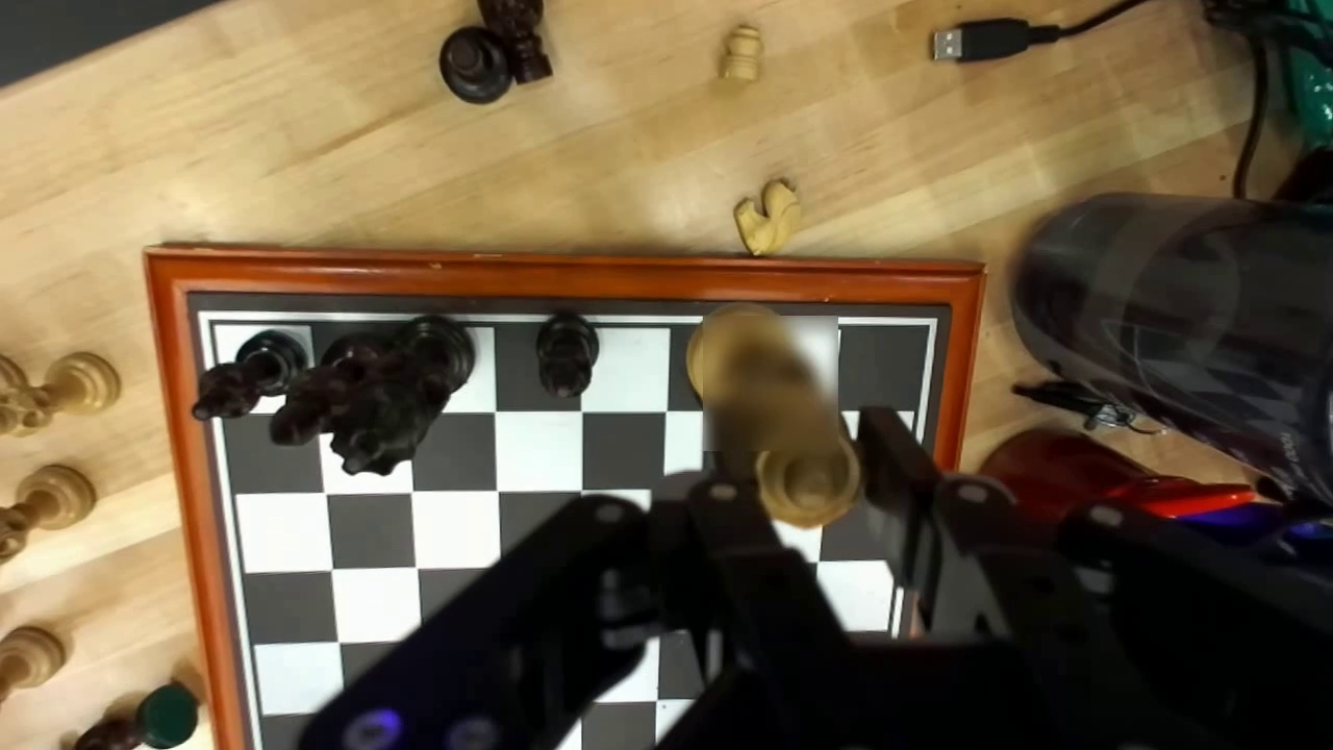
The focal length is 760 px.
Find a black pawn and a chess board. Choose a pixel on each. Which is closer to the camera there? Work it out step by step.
Black pawn: pixel (474, 66), depth: about 30.9 cm
Chess board: pixel (335, 553), depth: about 36.0 cm
Depths: 30.9 < 36.0
Closer to the camera: black pawn
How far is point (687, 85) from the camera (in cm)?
34.0
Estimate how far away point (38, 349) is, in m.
0.346
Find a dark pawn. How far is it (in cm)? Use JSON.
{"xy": [567, 336], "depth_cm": 32.7}
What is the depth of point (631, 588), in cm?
11.5
